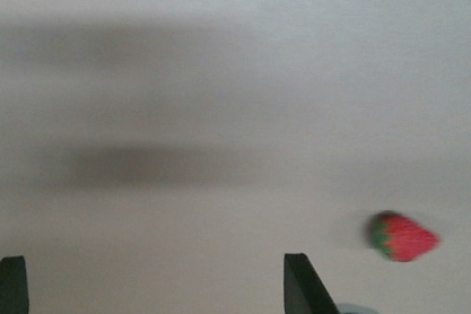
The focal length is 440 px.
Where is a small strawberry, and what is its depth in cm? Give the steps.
Location: (401, 238)
Edge pixels: (389, 259), (413, 220)
Size in the image = sqrt((413 - 389)^2 + (259 - 220)^2) = 46 px
Physical size: about 3.2 cm
Distance = focal length * physical size / size in the image = 440 * 3.2 / 46 = 30.6 cm
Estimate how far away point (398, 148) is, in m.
0.30
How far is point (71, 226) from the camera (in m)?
0.32
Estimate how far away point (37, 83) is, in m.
0.30
